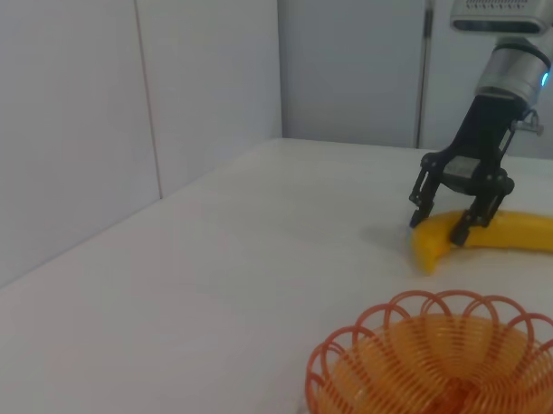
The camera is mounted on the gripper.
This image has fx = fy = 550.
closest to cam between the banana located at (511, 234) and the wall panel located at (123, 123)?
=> The banana sits closer.
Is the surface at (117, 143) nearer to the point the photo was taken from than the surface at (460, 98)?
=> yep
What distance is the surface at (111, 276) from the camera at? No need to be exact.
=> 0.53 metres from the camera.
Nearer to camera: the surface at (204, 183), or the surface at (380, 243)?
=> Going with the surface at (380, 243).
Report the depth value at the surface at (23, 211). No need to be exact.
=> It's roughly 0.53 metres from the lens.
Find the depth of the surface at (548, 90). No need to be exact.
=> 0.81 metres, roughly.
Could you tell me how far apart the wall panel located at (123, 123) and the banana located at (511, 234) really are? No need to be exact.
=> ~0.43 metres
